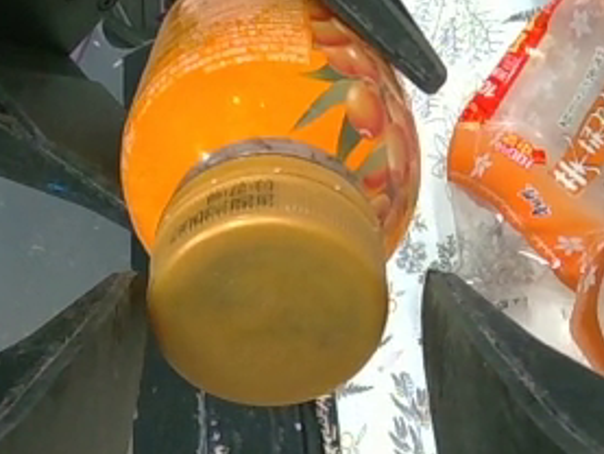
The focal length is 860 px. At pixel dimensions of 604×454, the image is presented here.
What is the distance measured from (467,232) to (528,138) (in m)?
0.069

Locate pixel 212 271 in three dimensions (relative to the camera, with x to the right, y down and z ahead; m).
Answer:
(-0.014, 0.007, 0.132)

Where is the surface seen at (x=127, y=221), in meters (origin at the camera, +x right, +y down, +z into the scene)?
(-0.041, -0.001, 0.199)

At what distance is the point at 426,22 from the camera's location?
498 mm

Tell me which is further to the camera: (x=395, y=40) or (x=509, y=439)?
(x=395, y=40)

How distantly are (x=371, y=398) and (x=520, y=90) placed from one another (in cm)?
17.3

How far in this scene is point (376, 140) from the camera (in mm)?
159

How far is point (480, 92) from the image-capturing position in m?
0.407

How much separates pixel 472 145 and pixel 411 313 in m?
0.101

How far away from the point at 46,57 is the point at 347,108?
100mm

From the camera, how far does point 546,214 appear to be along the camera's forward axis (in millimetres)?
377

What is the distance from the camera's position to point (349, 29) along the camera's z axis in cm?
17.9

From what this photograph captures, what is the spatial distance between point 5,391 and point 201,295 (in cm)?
4.6

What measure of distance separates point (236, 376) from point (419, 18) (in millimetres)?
396

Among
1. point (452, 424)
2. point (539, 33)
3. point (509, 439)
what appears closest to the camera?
point (509, 439)

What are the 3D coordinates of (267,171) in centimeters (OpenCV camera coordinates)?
(-0.6, -0.9, 14.1)

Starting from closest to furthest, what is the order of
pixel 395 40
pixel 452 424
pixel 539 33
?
1. pixel 452 424
2. pixel 395 40
3. pixel 539 33

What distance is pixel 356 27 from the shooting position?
17.9 cm

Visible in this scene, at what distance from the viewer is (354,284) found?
133 mm

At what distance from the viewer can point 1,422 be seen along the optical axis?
83 mm

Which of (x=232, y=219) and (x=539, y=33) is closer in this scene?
(x=232, y=219)

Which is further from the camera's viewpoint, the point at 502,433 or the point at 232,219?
the point at 232,219

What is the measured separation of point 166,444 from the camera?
1.683 ft
